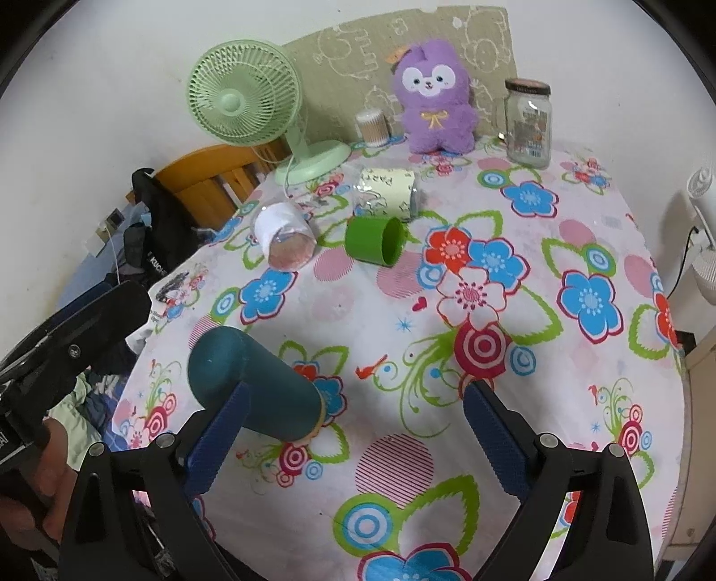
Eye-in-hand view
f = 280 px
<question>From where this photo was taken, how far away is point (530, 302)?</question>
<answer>0.220 m or so.</answer>
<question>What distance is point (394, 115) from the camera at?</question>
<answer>Close to 0.475 m.</answer>
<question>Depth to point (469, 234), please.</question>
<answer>About 0.290 m.</answer>
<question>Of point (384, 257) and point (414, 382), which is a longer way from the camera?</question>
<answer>Point (384, 257).</answer>
